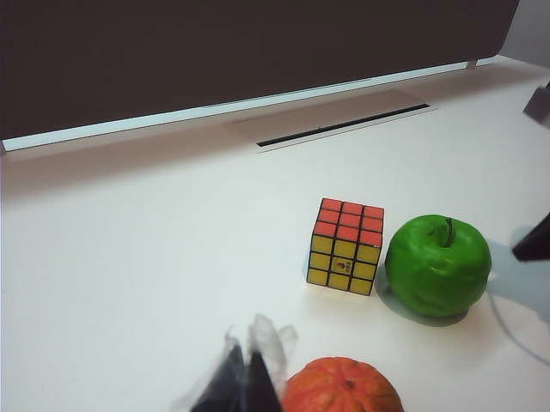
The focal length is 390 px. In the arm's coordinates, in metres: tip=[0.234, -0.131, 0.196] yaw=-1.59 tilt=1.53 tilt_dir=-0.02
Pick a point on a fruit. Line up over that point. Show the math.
Fruit: pixel (331, 384)
Where the gripper would land: below the image
Error right in the image ≈ 0.035 m
Error up in the image ≈ 0.064 m
Image right, in the arm's axes = (cos(yaw), sin(yaw)) = (cos(-1.59), sin(-1.59)) = (-0.019, -1.000)
Image up, in the arm's axes = (-sin(yaw), cos(yaw)) = (1.000, -0.019)
Move = error right · image right + error up · image up = 0.035 · (-0.019, -1.000) + 0.064 · (1.000, -0.019) = (0.063, -0.036) m
Target = tip + move = (0.234, -0.131) + (0.063, -0.036) = (0.297, -0.167) m
Distance to move = √(0.063² + (-0.036)²) = 0.073 m
Lined up before moving (within 0.02 m)? 0.073 ≥ 0.02, so no
